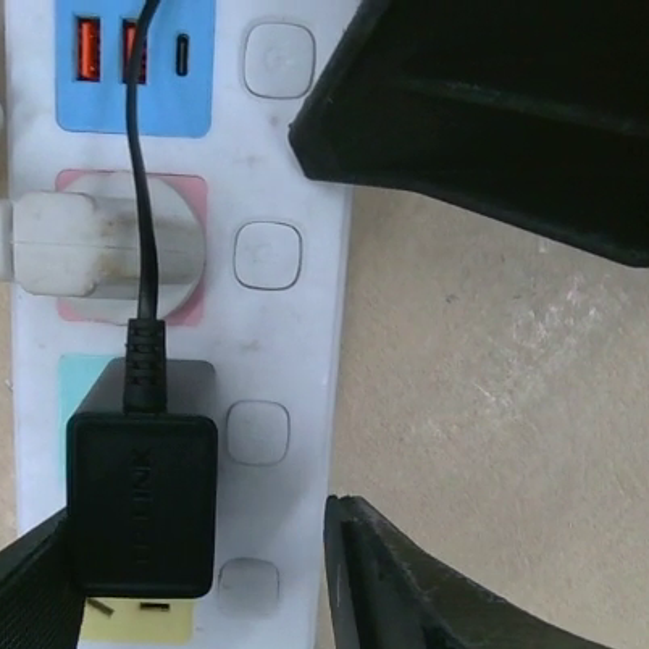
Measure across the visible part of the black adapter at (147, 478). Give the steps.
Actual size ≈ 2.6 cm
Endpoints: (66, 478), (217, 478)
Size in pixels = 217 − 66 = 151 px
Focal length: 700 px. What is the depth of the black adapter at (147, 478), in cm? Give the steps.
Depth = focal length × actual size / size in pixels = 700 × 2.6 / 151 = 12.1 cm
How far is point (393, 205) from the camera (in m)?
0.185
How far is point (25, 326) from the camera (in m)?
0.162
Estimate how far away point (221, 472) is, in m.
0.170
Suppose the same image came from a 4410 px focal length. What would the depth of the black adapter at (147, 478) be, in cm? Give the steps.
Depth = focal length × actual size / size in pixels = 4410 × 2.6 / 151 = 75.9 cm
